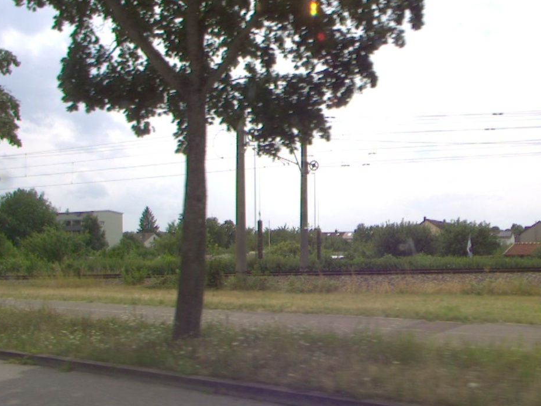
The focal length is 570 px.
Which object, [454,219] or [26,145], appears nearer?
[26,145]

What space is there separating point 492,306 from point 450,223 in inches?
1383

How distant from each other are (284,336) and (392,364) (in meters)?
2.27

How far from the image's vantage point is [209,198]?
9.71 metres

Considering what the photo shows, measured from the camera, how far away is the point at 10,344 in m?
10.5

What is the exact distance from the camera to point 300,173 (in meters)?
33.1

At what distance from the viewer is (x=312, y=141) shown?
1160 cm

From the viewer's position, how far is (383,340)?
810 centimetres

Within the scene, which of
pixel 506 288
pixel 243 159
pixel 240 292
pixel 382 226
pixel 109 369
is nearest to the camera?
pixel 109 369

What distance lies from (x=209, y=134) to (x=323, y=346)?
3.73 meters

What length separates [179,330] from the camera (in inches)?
365

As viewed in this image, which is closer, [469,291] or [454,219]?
[469,291]

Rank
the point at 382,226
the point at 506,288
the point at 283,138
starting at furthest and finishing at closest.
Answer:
the point at 382,226 → the point at 506,288 → the point at 283,138

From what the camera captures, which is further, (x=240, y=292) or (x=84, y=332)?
(x=240, y=292)

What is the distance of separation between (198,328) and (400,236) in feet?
120

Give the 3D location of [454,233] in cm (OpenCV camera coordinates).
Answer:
(1515, 236, 4591)

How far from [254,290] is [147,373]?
16.1 m

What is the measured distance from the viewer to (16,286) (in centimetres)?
2801

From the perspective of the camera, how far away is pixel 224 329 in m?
10.8

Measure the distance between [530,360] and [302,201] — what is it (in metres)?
26.5

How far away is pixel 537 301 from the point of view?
17.2m

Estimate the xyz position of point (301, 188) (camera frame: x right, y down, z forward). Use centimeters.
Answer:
(182, -80, 3317)

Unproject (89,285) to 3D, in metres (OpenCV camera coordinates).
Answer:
(-8.14, 3.68, 27.59)
